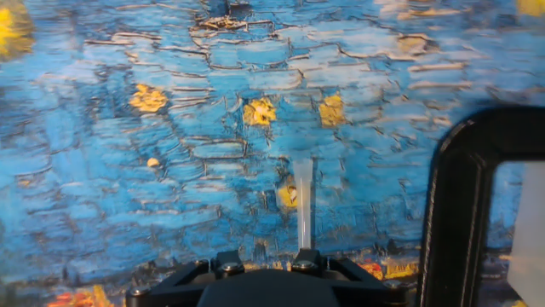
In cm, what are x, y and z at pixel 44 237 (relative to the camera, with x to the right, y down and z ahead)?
(-18.4, 7.0, 30.8)

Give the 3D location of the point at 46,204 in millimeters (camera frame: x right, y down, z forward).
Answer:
(-177, 42, 300)

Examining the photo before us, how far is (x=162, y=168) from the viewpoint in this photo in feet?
0.973

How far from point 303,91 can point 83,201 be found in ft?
0.623

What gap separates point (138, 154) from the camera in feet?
0.960

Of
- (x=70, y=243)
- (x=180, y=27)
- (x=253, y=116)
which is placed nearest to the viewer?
(x=180, y=27)

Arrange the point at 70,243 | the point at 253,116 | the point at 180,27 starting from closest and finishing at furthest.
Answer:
1. the point at 180,27
2. the point at 253,116
3. the point at 70,243

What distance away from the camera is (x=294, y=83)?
0.284 meters

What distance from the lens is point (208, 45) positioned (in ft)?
0.895

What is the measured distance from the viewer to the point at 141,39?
0.270 meters

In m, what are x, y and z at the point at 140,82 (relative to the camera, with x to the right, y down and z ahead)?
(-0.097, -0.048, 0.278)

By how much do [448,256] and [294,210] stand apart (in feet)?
0.438

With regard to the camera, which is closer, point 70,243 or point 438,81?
point 438,81

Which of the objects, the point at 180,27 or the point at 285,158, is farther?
the point at 285,158

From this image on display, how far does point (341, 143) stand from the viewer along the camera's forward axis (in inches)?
11.77

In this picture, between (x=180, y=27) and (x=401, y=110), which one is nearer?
(x=180, y=27)

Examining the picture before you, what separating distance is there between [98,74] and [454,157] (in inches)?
10.60

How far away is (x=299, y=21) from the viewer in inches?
10.70

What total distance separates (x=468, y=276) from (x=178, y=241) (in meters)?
0.245

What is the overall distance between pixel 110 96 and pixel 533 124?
1.026 ft

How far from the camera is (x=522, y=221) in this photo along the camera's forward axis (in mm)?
320

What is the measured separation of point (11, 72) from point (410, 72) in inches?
11.24

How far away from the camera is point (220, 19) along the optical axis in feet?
0.882
